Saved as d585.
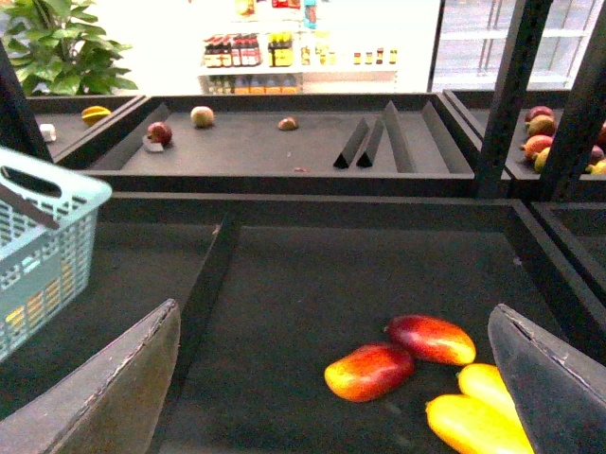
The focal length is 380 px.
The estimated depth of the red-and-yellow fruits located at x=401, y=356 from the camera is 51 cm.
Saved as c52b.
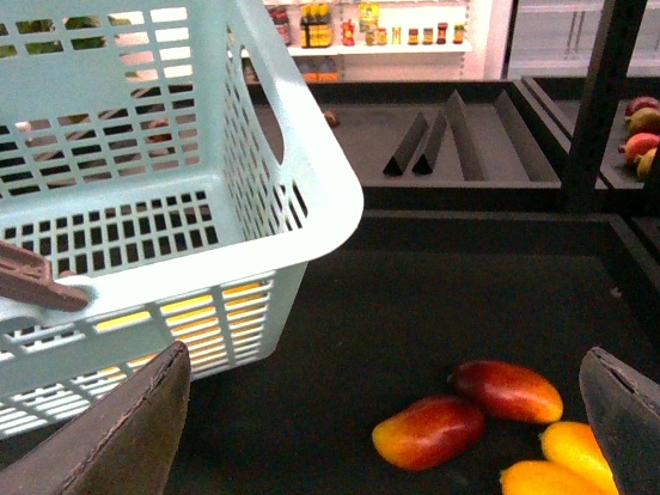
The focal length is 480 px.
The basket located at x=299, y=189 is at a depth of 26 cm.
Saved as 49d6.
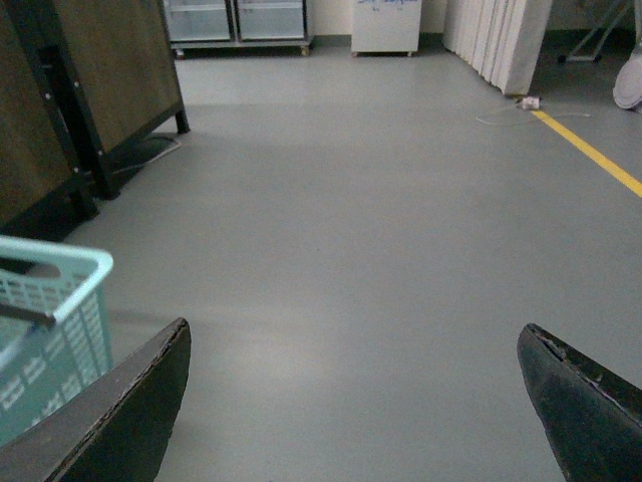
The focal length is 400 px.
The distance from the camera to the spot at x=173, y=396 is 9 cm.
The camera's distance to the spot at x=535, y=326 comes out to 10 cm.
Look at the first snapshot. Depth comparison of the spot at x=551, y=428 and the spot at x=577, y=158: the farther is the spot at x=577, y=158.
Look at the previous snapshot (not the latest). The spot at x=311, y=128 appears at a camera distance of 25 cm.
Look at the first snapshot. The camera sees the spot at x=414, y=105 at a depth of 146 cm.
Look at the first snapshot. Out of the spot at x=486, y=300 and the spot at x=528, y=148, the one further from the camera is the spot at x=528, y=148.
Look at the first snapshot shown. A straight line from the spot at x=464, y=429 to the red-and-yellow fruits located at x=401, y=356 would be 11 cm long.
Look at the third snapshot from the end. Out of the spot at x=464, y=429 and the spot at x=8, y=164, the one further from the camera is the spot at x=8, y=164.
